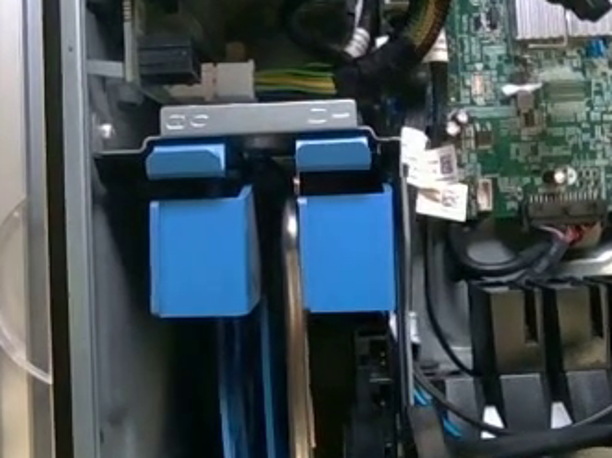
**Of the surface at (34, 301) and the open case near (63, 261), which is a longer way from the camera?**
The surface at (34, 301).

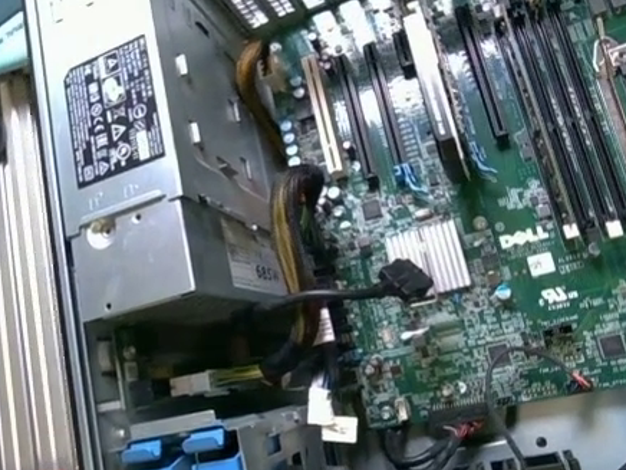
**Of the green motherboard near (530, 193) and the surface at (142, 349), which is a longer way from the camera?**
The green motherboard near (530, 193).

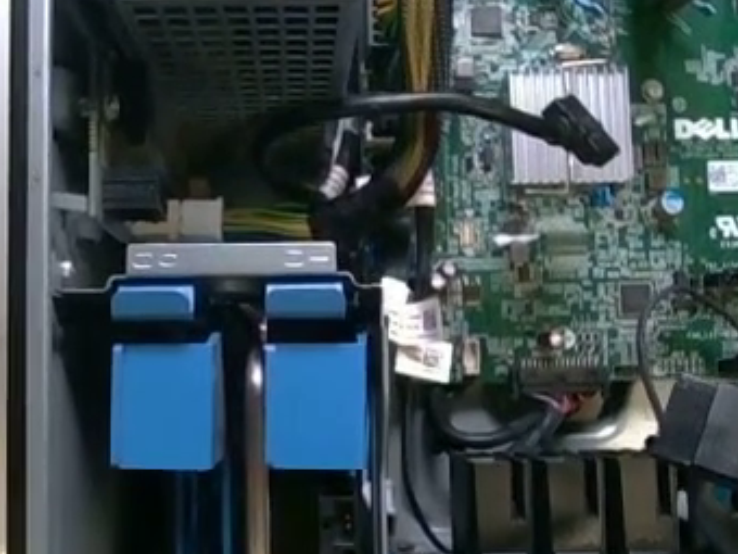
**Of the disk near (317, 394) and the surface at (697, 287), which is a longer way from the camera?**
The surface at (697, 287).

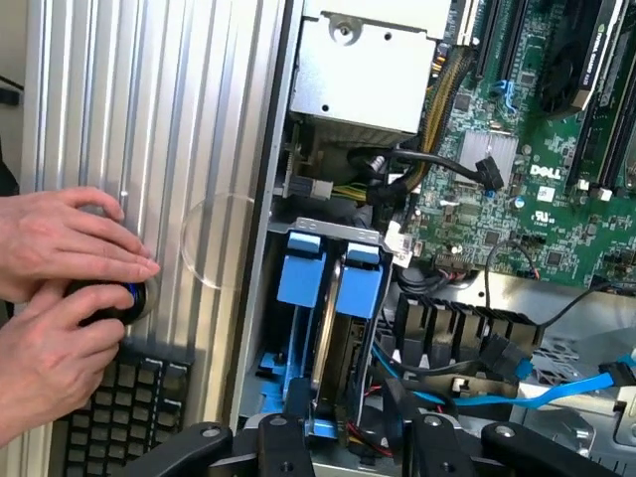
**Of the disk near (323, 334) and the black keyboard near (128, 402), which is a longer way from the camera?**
The black keyboard.

